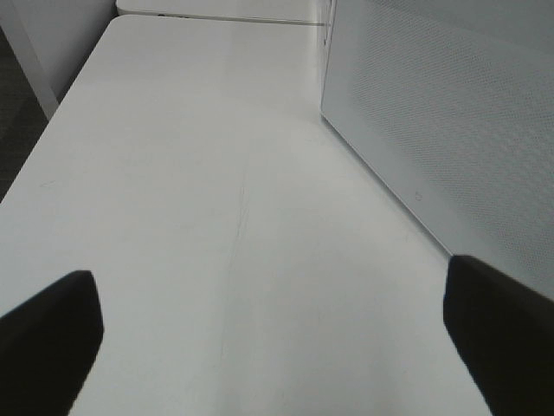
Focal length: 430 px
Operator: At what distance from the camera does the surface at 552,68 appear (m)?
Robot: approximately 0.272 m
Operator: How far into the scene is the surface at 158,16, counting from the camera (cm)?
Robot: approximately 79.0 cm
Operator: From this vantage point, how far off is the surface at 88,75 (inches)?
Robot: approximately 25.1 in
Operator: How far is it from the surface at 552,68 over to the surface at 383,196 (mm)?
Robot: approximately 229 mm
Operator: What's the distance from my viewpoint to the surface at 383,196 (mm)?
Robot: approximately 478 mm
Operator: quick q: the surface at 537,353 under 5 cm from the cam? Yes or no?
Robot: no
